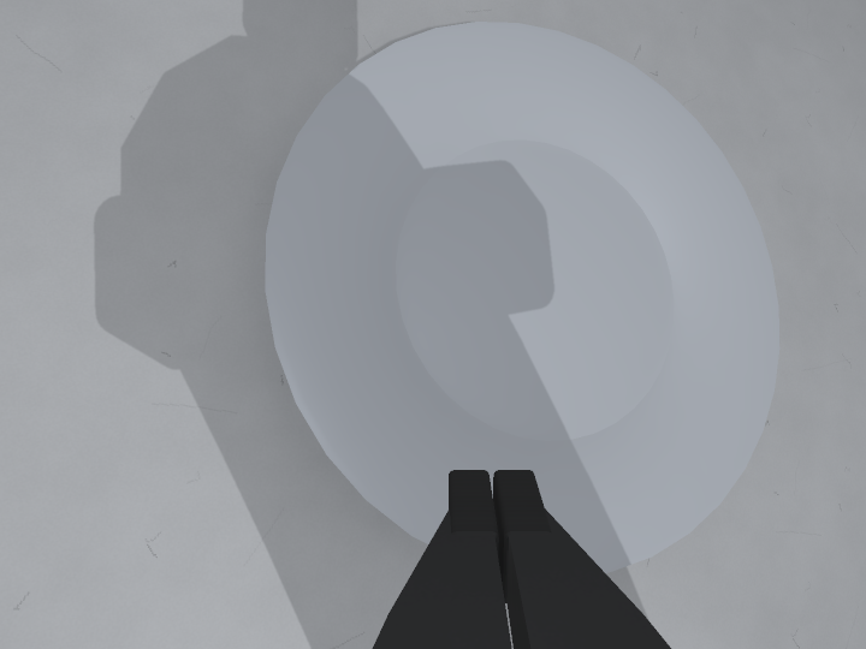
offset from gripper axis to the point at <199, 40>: left: 10.2 cm / up: 11.9 cm
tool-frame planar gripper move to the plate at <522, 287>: right: 2.1 cm / up: 2.7 cm
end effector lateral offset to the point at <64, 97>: left: 13.9 cm
